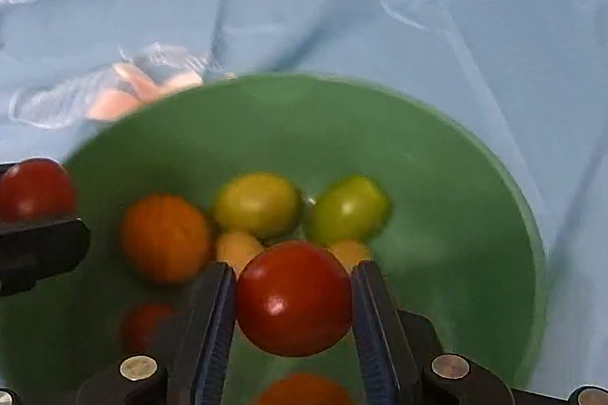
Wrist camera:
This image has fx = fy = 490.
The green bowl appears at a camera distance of 209 mm.
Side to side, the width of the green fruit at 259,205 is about 44 mm.
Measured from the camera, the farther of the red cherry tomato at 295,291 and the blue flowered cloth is the blue flowered cloth.
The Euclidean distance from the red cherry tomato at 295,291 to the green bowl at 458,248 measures 119 mm.
